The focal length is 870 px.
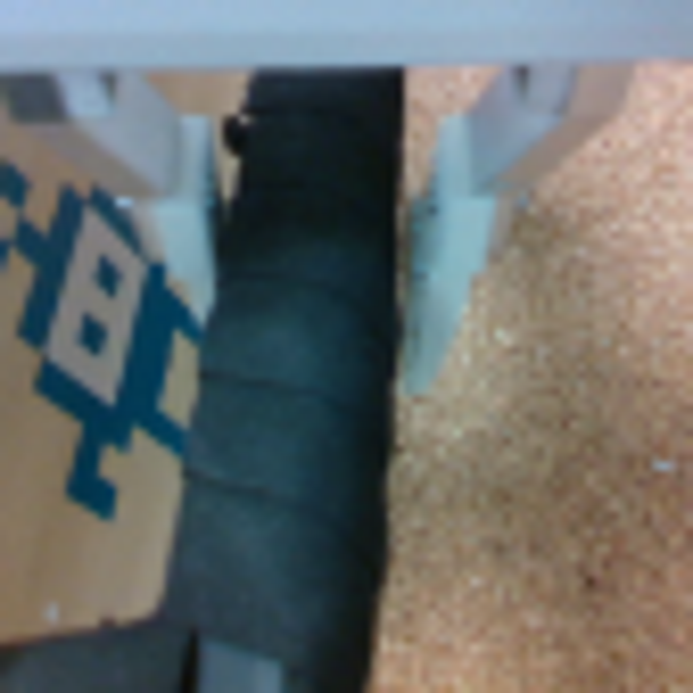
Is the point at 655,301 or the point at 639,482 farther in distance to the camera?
the point at 655,301

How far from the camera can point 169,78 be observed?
23.8 centimetres

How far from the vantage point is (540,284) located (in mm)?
298

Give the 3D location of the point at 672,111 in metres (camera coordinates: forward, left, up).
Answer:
(0.313, -0.113, 0.085)

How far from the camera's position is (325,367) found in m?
0.123

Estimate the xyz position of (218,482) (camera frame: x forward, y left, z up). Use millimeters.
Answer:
(116, 18, -18)

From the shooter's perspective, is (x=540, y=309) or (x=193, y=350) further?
(x=540, y=309)

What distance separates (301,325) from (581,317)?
0.181m

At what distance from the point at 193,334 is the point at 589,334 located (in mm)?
128

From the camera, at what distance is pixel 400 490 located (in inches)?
10.97

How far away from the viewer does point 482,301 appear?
0.993 ft

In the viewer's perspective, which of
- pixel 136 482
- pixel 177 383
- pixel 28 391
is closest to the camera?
pixel 28 391

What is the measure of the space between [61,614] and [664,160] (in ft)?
0.790

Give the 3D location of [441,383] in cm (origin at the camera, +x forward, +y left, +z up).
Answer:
(29.2, -2.9, -1.2)

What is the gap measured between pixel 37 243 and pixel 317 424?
0.308 feet

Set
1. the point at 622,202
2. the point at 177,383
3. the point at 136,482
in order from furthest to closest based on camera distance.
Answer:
1. the point at 622,202
2. the point at 177,383
3. the point at 136,482

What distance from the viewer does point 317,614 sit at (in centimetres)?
10.9

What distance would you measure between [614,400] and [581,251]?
58 millimetres

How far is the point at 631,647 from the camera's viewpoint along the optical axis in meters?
0.232

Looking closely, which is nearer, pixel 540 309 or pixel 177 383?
pixel 177 383

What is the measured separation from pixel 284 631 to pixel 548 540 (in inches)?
6.38

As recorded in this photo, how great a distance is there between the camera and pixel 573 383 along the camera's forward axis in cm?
27.5

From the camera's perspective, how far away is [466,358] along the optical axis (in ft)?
0.963
